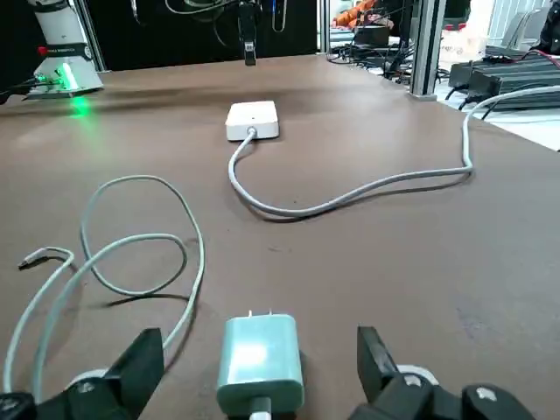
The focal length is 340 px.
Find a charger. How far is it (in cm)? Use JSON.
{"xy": [262, 364], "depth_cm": 16.5}
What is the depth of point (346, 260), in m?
0.272
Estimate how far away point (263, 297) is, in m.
0.242
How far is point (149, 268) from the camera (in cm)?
28.0
